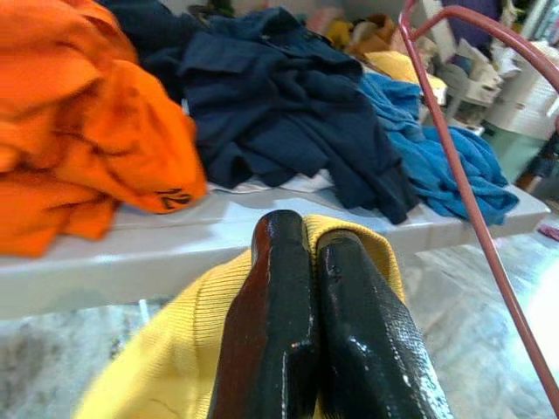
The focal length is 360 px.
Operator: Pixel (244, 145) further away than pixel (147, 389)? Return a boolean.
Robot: True
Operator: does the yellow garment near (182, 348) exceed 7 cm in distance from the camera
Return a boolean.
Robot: True
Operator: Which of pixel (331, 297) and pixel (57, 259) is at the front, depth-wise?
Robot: pixel (331, 297)
